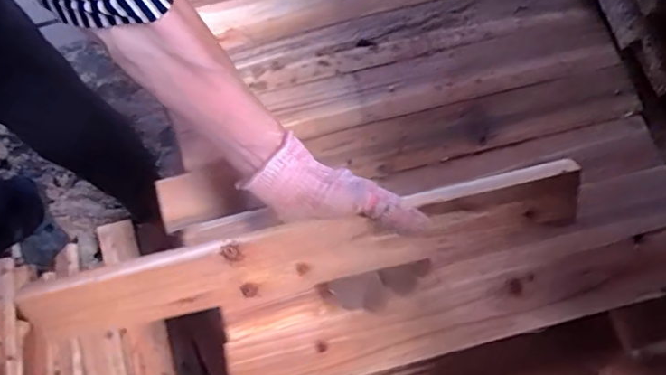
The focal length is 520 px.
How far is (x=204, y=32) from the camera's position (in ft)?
1.29

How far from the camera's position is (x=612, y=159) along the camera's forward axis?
0.54m

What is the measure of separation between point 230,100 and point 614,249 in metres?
0.40

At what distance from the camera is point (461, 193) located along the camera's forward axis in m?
0.44

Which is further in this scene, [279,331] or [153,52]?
[279,331]

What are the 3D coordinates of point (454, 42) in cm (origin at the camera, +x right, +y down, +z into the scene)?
(13.7, -16.3, 58.0)

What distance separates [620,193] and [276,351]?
379 millimetres

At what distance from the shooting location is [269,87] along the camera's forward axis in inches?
22.22

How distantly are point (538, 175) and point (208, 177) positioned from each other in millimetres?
337

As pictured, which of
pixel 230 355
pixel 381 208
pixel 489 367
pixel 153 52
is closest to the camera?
pixel 153 52

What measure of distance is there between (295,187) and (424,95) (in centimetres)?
20.5

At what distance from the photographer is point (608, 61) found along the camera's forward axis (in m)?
0.57

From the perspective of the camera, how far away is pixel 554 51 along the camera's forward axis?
0.57 meters

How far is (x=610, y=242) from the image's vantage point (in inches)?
20.43

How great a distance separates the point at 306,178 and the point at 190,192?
0.19 m

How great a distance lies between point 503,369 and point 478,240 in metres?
0.17

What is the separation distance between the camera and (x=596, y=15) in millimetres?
578

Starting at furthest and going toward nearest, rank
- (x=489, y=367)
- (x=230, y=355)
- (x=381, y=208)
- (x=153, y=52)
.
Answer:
(x=489, y=367) > (x=230, y=355) > (x=381, y=208) > (x=153, y=52)

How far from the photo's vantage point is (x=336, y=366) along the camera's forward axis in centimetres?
49.5

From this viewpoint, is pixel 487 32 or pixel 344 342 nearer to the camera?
pixel 344 342

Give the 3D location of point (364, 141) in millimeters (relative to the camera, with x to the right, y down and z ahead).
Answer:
(33, -49, 549)

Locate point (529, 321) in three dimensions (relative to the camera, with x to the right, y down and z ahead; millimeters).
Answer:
(191, 130, 507)
